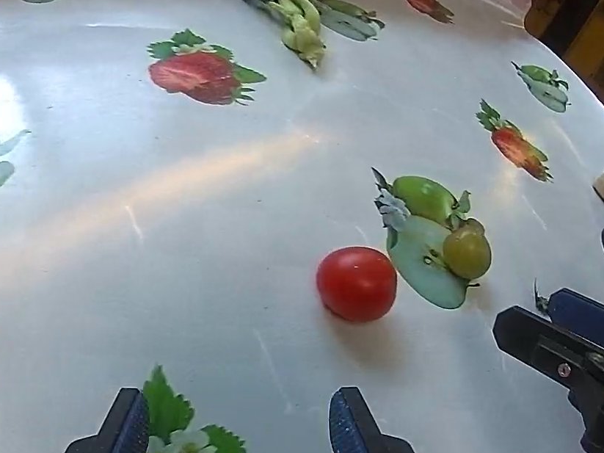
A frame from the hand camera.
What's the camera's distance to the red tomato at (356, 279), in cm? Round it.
18 centimeters.

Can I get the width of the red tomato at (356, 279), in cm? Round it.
3 centimeters.

